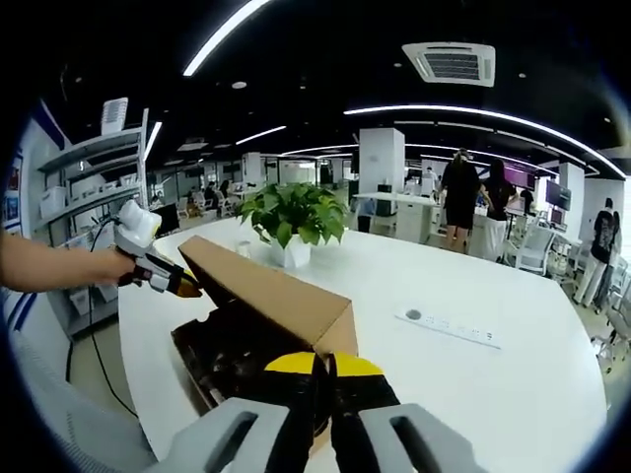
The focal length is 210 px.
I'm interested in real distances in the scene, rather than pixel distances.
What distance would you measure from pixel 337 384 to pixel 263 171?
6.674 meters

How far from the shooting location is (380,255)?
33.66 inches

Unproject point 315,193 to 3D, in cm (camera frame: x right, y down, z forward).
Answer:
(-2.6, -20.0, 66.6)

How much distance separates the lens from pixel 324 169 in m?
5.651

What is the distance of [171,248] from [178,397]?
1029mm

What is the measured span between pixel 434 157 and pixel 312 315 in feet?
23.187

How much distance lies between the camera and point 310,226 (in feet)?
2.157

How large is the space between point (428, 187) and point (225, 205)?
5437 mm

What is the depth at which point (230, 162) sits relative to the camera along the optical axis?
5974mm

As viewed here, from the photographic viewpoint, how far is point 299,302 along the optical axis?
13.1 cm

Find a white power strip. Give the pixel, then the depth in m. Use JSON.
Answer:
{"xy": [449, 328], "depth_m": 0.410}

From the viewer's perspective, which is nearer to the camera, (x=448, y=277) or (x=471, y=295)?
(x=471, y=295)

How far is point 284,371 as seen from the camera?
8.1 centimetres

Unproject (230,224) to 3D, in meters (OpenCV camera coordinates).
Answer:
(-0.720, -0.235, 1.494)

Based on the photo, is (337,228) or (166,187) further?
(166,187)

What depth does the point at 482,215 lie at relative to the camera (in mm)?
2178

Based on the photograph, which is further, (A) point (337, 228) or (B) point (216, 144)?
(B) point (216, 144)

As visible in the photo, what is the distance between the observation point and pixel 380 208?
457.4cm
